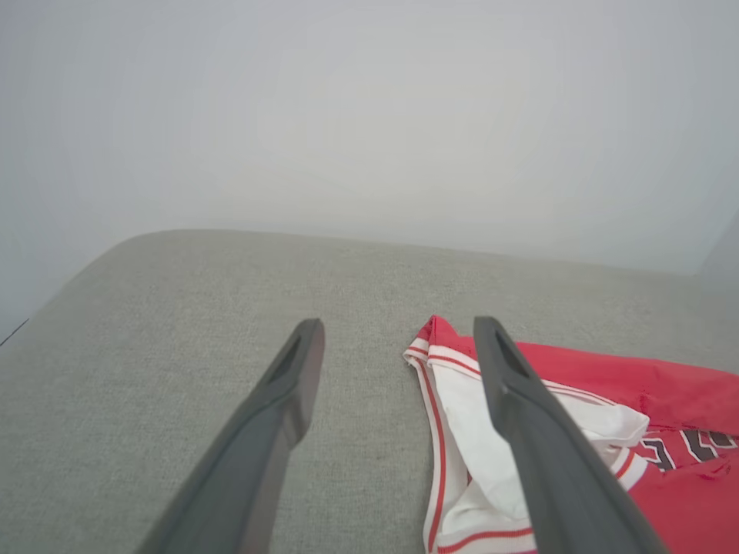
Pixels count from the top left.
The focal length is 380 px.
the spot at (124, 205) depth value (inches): 25.6
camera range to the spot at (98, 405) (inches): 10.9
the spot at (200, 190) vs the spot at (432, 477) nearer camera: spot at (432, 477)
